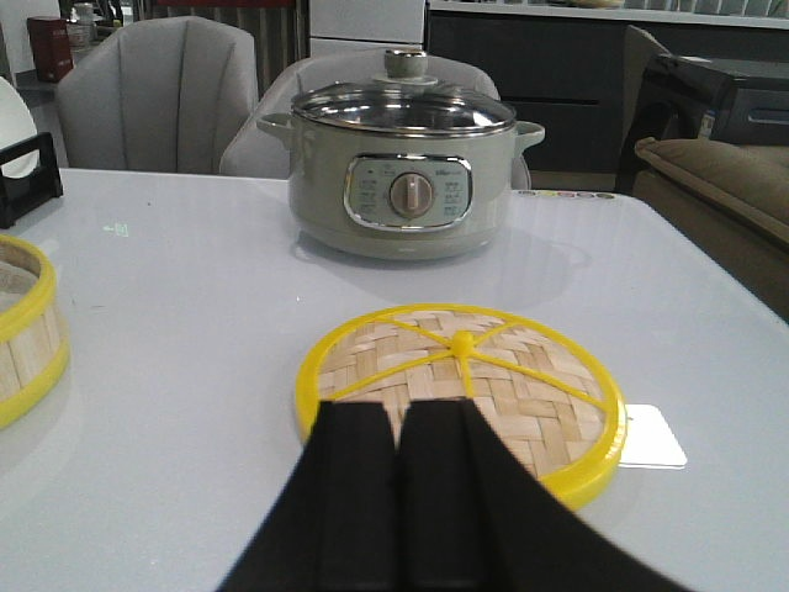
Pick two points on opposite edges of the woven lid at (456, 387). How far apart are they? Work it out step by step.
True span ≈ 21.6 cm
Edges: (314, 348), (624, 433)
Apparent span = √((624 − 314)² + (433 − 348)²) = 321 px
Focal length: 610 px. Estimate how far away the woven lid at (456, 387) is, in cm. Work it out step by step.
Distance = focal length × true span ÷ apparent span = 610 × 21.6 ÷ 321 = 41.0 cm
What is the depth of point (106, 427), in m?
0.387
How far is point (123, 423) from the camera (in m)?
0.392
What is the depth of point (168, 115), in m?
1.485
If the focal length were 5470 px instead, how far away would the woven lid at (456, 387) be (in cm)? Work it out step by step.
Distance = focal length × true span ÷ apparent span = 5470 × 21.6 ÷ 321 = 368.1 cm
